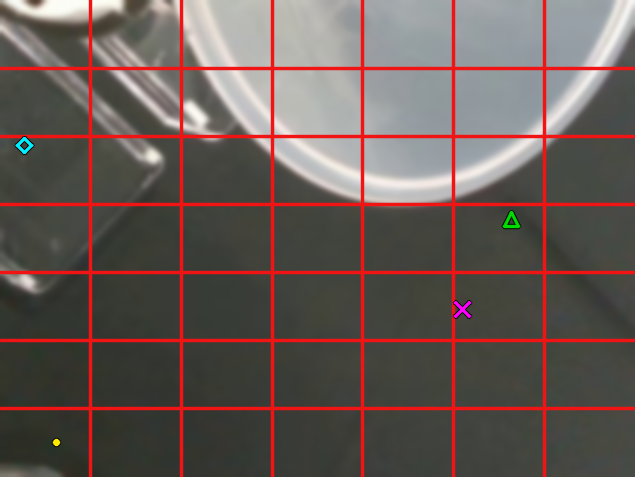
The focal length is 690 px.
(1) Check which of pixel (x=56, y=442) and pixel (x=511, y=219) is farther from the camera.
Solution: pixel (x=511, y=219)
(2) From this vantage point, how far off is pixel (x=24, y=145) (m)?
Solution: 0.333
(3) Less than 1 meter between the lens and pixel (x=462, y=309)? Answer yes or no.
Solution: Yes.
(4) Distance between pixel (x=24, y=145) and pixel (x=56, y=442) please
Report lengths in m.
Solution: 0.140
